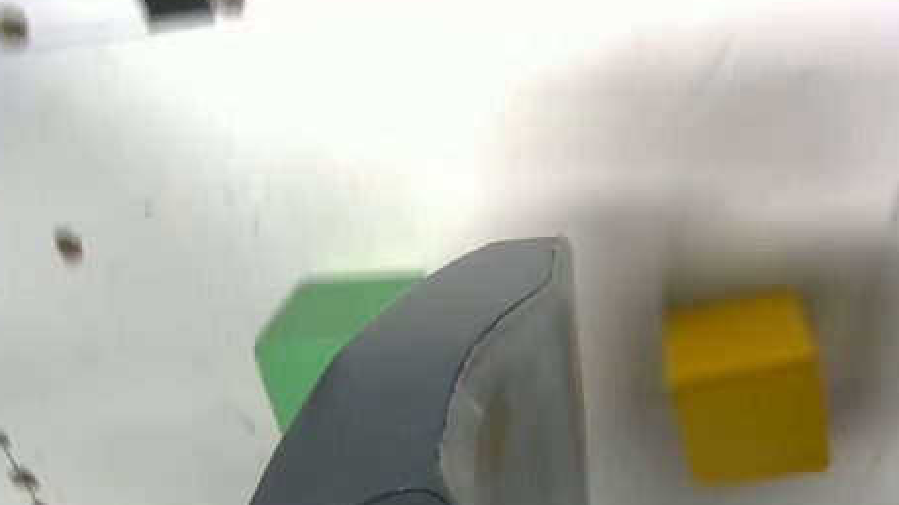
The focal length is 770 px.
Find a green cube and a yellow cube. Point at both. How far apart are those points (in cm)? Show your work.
Green cube: at (322, 314), depth ≈ 22.2 cm
Yellow cube: at (739, 359), depth ≈ 21.4 cm
Offset across the image ≈ 12.0 cm
Depth offset = 22.2 - 21.4 = 0.8 cm
Straight-line distance = √(offset across the image² + depth offset²) = √(12.0² + 0.8²) = 12.0 cm
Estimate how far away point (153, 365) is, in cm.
26.6
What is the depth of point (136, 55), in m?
0.21
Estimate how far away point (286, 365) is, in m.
0.21
